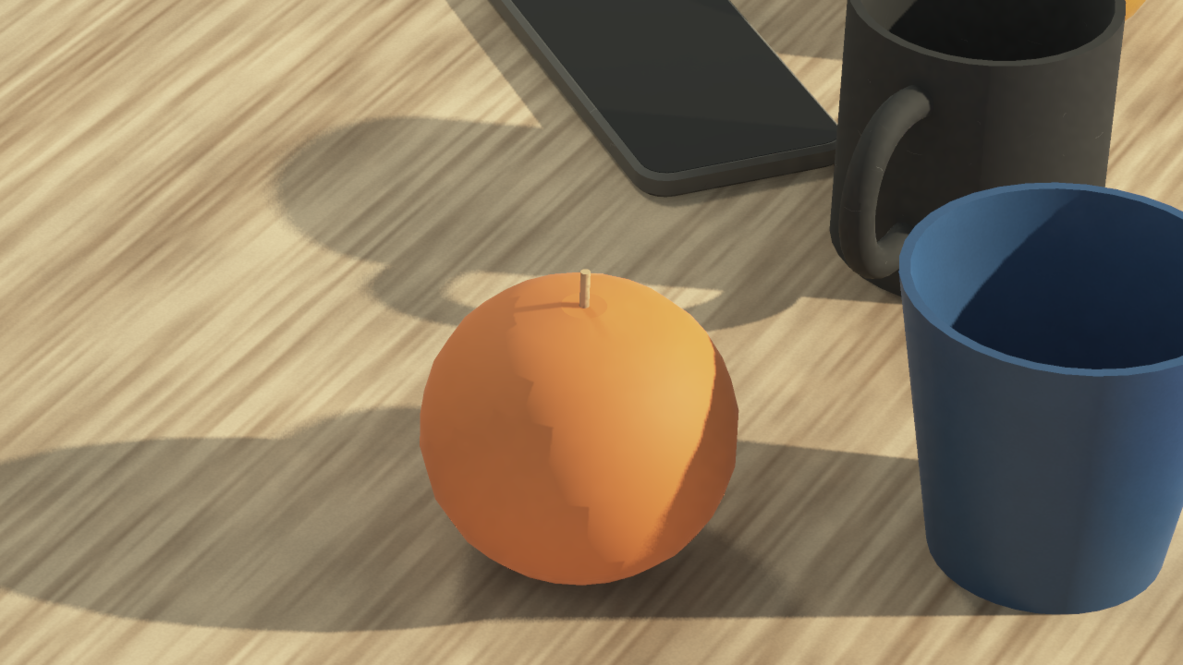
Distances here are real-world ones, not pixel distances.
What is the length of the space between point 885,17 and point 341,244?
171 mm

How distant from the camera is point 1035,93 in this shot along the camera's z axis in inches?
46.71

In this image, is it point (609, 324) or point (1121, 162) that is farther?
point (1121, 162)

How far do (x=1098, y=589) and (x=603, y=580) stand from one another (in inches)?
5.00

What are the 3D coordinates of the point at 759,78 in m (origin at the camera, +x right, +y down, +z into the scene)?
(0.051, -0.078, 1.312)

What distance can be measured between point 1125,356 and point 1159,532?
55 mm

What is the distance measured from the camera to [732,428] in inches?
42.97

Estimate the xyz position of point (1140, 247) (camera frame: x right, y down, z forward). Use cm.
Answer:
(14.3, -2.2, 112.1)

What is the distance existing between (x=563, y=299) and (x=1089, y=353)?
150 mm

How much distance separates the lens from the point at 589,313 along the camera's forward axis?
107.9 centimetres

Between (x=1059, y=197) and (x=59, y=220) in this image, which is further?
(x=59, y=220)

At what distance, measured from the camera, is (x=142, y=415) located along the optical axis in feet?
3.829

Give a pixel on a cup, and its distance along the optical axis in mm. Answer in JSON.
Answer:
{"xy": [1039, 439], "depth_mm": 1066}

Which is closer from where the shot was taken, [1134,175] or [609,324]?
[609,324]

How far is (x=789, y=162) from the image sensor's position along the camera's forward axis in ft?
4.191

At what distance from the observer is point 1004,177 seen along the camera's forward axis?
3.937 feet

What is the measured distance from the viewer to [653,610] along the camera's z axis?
1.103m

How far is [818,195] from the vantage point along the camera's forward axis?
1.273m
